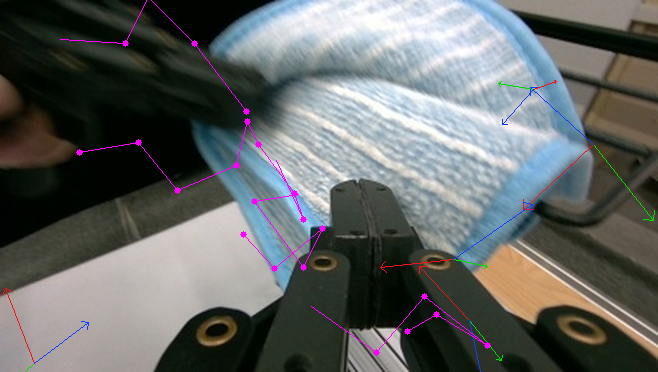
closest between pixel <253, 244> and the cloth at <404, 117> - the cloth at <404, 117>
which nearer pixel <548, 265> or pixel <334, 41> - pixel <334, 41>
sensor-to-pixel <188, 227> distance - 45.7 centimeters
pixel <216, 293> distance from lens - 37.8 centimeters
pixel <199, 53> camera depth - 14.4 centimeters
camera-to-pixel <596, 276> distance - 108.4 centimeters
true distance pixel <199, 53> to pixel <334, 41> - 5.8 centimeters
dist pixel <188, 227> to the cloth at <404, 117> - 40.4 centimeters
